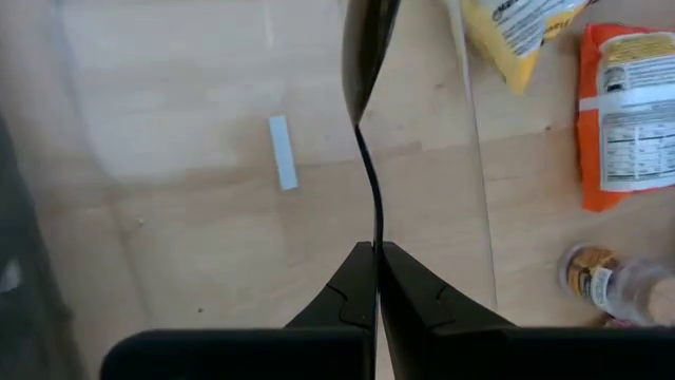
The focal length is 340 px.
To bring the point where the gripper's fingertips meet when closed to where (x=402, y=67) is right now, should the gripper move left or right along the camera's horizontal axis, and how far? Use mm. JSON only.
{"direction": "right", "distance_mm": 26}

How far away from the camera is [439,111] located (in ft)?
0.683

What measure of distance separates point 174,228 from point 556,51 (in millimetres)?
259

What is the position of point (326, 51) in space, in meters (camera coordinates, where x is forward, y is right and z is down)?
(0.188, -0.008, -0.078)

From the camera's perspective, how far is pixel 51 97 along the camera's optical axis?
0.528 ft

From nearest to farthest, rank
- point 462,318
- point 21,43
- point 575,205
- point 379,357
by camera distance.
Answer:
point 462,318
point 21,43
point 379,357
point 575,205

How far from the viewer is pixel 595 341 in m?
0.035

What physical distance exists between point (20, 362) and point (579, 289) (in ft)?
1.114

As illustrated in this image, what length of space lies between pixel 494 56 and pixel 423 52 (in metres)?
0.039

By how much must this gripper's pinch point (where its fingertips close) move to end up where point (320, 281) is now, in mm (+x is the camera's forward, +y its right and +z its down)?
(97, -22, 34)

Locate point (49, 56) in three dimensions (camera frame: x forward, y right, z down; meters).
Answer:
(0.159, -0.137, -0.064)

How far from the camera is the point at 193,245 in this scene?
0.611ft

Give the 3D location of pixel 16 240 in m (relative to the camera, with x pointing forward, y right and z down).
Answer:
(0.163, -0.156, 0.022)

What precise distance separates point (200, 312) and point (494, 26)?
221 millimetres

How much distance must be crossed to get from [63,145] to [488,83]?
238 millimetres

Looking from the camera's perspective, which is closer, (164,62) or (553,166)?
(164,62)

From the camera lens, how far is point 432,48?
202 mm

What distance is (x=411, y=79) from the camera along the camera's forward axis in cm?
20.2

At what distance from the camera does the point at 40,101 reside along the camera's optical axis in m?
0.160

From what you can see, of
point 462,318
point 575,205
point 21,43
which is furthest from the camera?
point 575,205

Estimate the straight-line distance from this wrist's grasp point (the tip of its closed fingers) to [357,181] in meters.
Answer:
0.096

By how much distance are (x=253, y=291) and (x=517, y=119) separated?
19.8 cm

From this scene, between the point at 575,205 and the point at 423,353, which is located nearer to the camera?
the point at 423,353

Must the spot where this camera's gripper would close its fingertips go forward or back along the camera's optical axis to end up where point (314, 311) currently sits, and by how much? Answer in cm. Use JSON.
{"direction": "back", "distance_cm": 4.6}

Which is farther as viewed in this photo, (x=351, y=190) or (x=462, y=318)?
(x=351, y=190)

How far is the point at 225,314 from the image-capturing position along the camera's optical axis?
196 mm

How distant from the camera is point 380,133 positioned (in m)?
0.202
